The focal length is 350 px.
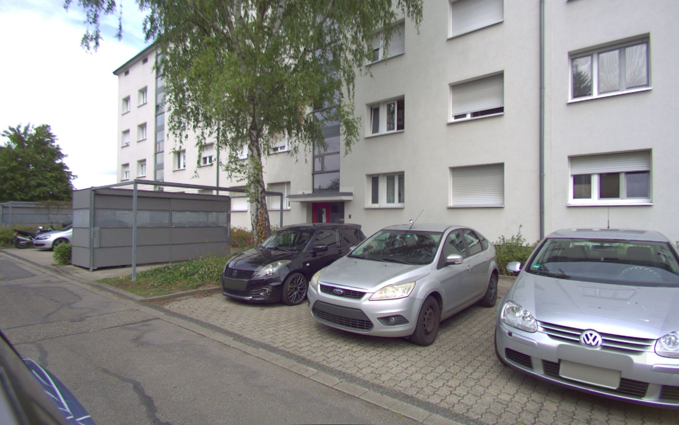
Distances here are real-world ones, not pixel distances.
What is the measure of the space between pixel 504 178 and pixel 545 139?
1524mm

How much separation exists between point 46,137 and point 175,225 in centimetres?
2104

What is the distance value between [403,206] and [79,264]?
34.5 ft

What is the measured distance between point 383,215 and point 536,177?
5213mm

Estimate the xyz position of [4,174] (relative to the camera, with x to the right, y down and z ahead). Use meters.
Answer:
(-22.02, -2.41, 23.59)

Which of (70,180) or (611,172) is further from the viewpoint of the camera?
(70,180)

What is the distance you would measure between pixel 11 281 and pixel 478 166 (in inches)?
527

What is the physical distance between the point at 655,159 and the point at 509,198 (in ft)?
11.1

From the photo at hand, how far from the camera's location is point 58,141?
26.7 m

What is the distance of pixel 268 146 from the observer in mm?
13593

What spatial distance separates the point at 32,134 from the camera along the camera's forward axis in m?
24.9

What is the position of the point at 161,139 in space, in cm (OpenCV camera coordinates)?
(-1329, -532, 2707)

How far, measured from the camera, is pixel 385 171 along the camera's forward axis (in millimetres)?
13322

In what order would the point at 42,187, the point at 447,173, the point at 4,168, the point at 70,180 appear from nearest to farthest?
the point at 447,173, the point at 4,168, the point at 42,187, the point at 70,180

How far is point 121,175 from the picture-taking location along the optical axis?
30.5 meters

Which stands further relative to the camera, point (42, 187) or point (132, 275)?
point (42, 187)

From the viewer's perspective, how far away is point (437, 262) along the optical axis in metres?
4.76

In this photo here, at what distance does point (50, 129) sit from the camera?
2601 centimetres

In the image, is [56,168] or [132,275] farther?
[56,168]

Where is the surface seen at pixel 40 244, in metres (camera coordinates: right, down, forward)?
(-13.90, 1.51, 16.69)

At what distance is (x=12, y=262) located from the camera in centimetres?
1302

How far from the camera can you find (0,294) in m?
7.10

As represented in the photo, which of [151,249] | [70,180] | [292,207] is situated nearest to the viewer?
[151,249]
